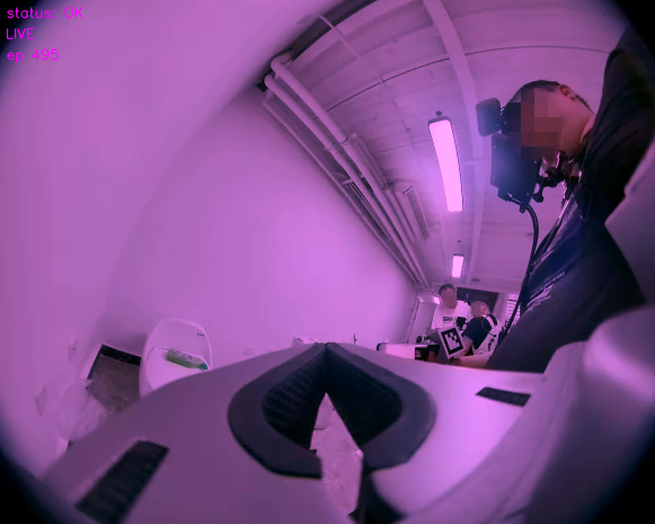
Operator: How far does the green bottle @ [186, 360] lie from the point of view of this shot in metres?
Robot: 0.89 meters.
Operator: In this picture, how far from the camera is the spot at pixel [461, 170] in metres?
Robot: 2.05 meters.
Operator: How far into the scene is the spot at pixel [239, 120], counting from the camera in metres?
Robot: 1.62 meters.
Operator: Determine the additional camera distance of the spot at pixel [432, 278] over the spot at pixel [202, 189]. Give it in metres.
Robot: 4.16 meters.
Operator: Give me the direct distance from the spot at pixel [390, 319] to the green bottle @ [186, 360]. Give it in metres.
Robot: 4.77 meters.
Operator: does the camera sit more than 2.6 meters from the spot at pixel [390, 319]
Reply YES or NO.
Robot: YES.
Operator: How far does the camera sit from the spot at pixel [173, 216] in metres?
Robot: 1.29 meters.
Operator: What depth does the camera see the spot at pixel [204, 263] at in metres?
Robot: 1.55 meters.
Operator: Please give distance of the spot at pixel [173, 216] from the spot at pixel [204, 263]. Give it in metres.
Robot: 0.57 meters.
